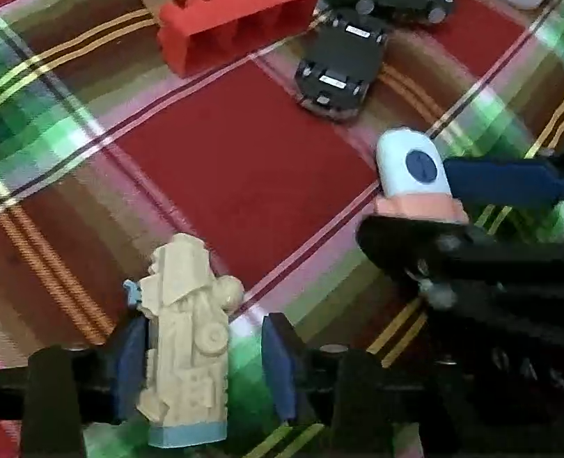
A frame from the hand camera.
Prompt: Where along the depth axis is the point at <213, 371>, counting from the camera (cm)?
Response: Around 13.9 centimeters.

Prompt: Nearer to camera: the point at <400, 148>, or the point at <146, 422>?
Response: The point at <146, 422>.

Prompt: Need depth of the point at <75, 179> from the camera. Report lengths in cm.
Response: Around 17.1 centimeters.

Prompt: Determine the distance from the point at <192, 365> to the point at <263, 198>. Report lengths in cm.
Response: Around 7.1 centimeters.

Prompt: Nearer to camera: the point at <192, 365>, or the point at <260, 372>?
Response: The point at <192, 365>.

